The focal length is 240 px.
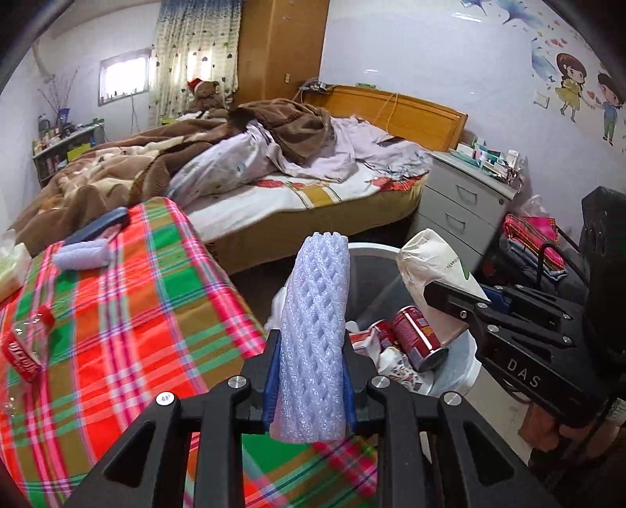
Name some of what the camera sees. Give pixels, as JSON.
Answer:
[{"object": "upright foam net sleeve", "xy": [315, 336]}]

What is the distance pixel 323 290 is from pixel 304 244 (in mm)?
34

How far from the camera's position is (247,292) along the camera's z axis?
2.413 ft

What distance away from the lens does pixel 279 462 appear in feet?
0.438

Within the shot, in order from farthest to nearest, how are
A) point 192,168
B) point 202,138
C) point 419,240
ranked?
point 202,138 → point 192,168 → point 419,240

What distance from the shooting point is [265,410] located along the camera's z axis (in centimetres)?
6.9

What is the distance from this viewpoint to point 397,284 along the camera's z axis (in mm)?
346

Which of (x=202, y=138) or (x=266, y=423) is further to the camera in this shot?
(x=202, y=138)

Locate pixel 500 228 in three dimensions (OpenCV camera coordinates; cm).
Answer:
(75.1, -18.0, 72.2)

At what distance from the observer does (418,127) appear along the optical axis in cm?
110.2

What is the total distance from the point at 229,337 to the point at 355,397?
6.43 inches

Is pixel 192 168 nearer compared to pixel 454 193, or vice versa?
pixel 192 168

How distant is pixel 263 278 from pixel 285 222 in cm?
21.8

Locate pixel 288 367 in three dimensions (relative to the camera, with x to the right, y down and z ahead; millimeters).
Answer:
(-9, 39, 96)

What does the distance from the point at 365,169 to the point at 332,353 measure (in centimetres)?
106.7

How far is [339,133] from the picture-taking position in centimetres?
101.0

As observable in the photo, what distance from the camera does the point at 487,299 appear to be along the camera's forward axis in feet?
0.428

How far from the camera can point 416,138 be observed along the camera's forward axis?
1130 millimetres
